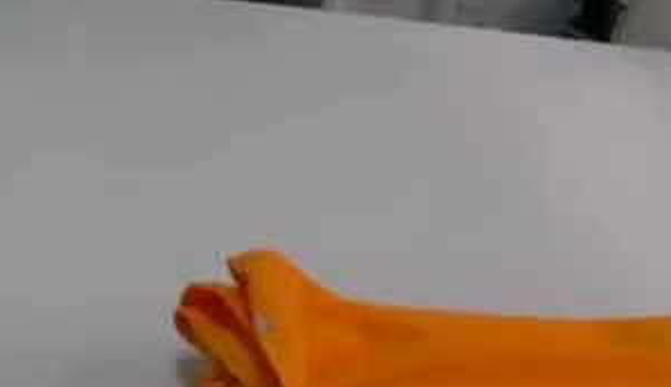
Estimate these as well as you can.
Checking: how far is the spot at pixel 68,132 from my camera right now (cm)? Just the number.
40.3
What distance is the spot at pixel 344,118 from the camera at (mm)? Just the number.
485
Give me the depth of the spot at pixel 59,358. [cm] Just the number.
26.3
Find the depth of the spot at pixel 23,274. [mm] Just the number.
297
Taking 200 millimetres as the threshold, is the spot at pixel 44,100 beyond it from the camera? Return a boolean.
True
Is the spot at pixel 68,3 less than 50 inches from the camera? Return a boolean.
True
